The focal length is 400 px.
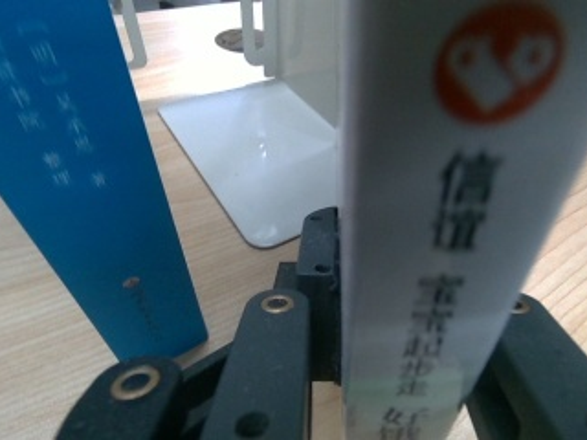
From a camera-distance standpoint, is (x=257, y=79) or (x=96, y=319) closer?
(x=96, y=319)

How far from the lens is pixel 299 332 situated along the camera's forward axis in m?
0.065

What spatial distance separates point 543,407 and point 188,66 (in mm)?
298

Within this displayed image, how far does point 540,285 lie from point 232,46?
274 mm

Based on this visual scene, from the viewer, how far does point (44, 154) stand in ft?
0.242

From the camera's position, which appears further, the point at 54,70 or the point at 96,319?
the point at 96,319

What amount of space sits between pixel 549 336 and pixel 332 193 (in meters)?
0.149

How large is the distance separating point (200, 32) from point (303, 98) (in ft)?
0.448

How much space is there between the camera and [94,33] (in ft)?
0.215

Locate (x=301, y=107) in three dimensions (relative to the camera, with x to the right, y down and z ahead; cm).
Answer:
(0.6, -7.2, 25.5)

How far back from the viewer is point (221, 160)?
0.217 metres

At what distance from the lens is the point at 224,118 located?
0.801 ft

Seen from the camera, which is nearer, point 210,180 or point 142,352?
point 142,352

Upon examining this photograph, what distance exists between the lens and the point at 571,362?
0.179 ft

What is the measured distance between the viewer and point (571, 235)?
196 mm

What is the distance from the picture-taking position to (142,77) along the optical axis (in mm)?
276

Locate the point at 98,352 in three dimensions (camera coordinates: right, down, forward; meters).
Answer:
(-0.067, 0.046, 0.143)
